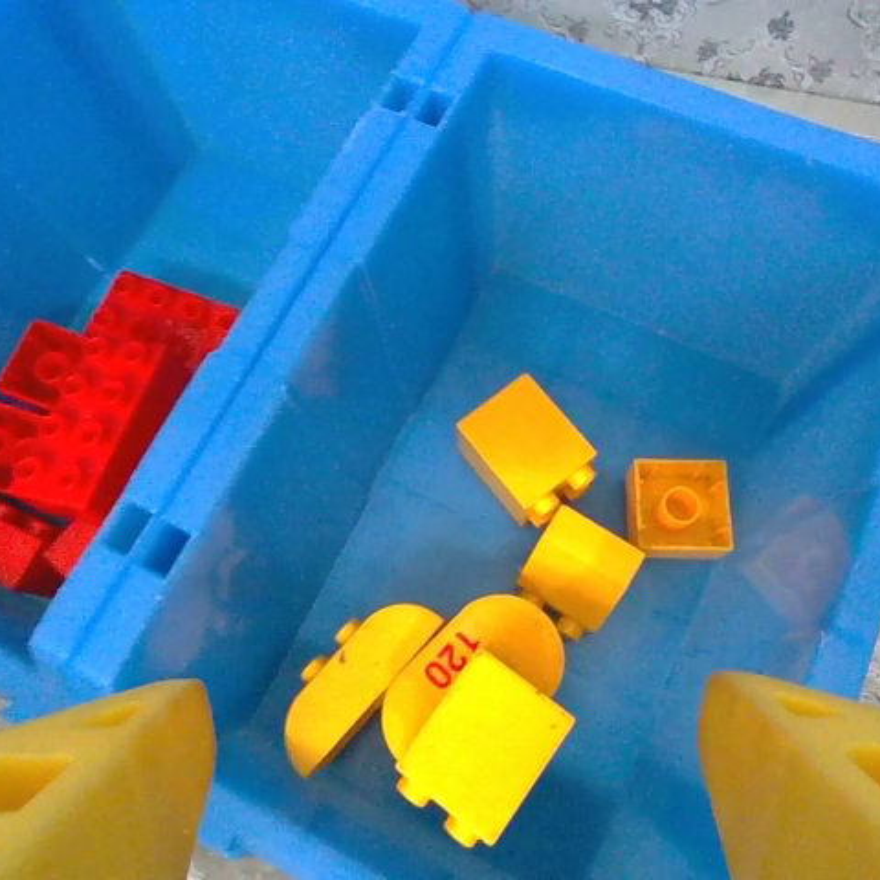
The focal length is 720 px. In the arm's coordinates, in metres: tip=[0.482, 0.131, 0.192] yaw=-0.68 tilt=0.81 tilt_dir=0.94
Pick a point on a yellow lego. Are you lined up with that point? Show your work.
Yellow lego: at (494, 734)
Spot straight below the gripper: (478, 714)
Gap right in the picture ≈ 0.004 m
Gap up in the picture ≈ -0.005 m
Picture right, in the arm's axes = (cos(yaw), sin(yaw)) = (cos(-0.68), sin(-0.68)) = (0.778, -0.629)
Picture up, in the arm's axes = (-sin(yaw), cos(yaw)) = (0.629, 0.778)
Move = gap right × picture right + gap up × picture up = 0.004 × (0.778, -0.629) + (-0.005) × (0.629, 0.778) = (0.000, -0.006) m
Goal = tip + move = (0.482, 0.131) + (0.000, -0.006) = (0.482, 0.125) m
Length of the move = √(0.000² + (-0.006)²) = 0.006 m
Lined up (within 0.02 m)? 0.006 < 0.02, so yes
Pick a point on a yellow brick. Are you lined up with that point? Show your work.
Yellow brick: at (580, 569)
Spot straight below the gripper: (478, 714)
Gap right in the picture ≈ 0.032 m
Gap up in the picture ≈ 0.044 m
Picture right, in the arm's axes = (cos(yaw), sin(yaw)) = (cos(-0.68), sin(-0.68)) = (0.778, -0.629)
Picture up, in the arm's axes = (-sin(yaw), cos(yaw)) = (0.629, 0.778)
Move = gap right × picture right + gap up × picture up = 0.032 × (0.778, -0.629) + 0.044 × (0.629, 0.778) = (0.053, 0.014) m
Goal = tip + move = (0.482, 0.131) + (0.053, 0.014) = (0.535, 0.145) m
Length of the move = √(0.053² + 0.014²) = 0.055 m
Lined up (within 0.02 m)? 0.055 ≥ 0.02, so no
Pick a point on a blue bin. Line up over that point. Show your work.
Blue bin: at (737, 283)
Spot straight below the gripper: (478, 714)
Gap right in the picture ≈ 0.090 m
Gap up in the picture ≈ 0.133 m
Picture right, in the arm's axes = (cos(yaw), sin(yaw)) = (cos(-0.68), sin(-0.68)) = (0.778, -0.629)
Picture up, in the arm's axes = (-sin(yaw), cos(yaw)) = (0.629, 0.778)
Move = gap right × picture right + gap up × picture up = 0.090 × (0.778, -0.629) + 0.133 × (0.629, 0.778) = (0.154, 0.047) m
Goal = tip + move = (0.482, 0.131) + (0.154, 0.047) = (0.636, 0.178) m
Length of the move = √(0.154² + 0.047²) = 0.161 m
Lined up already (within 0.02 m)? 0.161 ≥ 0.02, so no
